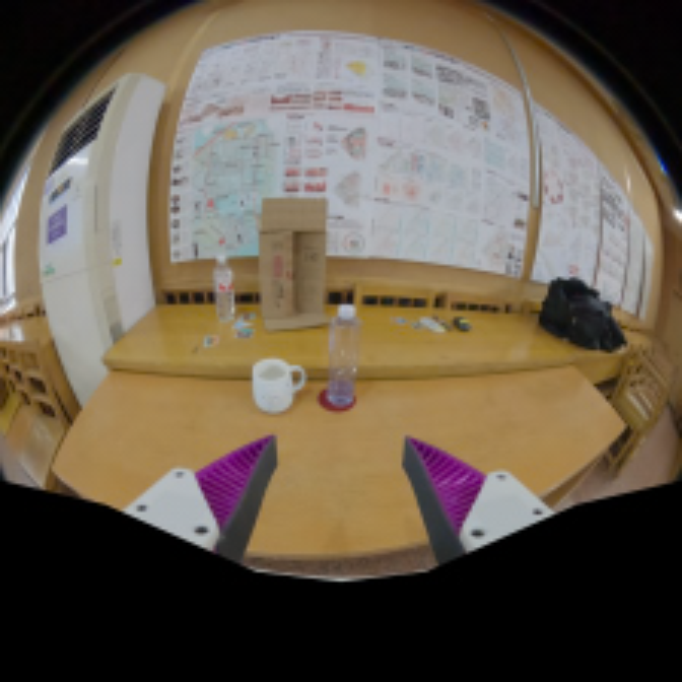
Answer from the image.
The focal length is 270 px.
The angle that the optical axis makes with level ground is 28°.
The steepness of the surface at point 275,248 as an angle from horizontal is 89°.
